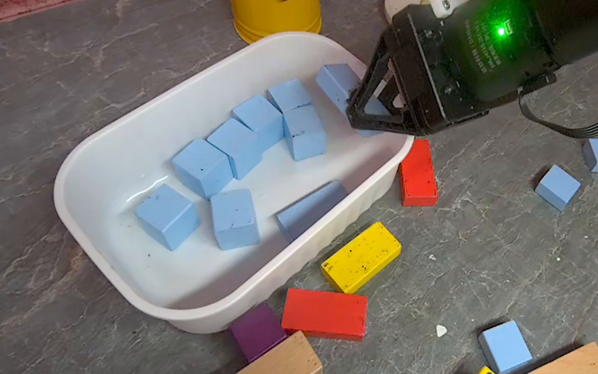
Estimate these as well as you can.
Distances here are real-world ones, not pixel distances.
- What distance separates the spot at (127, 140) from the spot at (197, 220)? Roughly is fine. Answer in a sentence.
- Taking depth into account, the spot at (127, 140) and the spot at (197, 220) are 3 inches apart.
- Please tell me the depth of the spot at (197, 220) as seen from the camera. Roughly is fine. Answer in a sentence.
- Looking through the camera, the spot at (197, 220) is about 16 inches away.
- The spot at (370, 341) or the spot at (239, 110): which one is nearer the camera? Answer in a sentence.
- Comparing how far the spot at (370, 341) and the spot at (239, 110) are from the camera, the nearer is the spot at (370, 341).
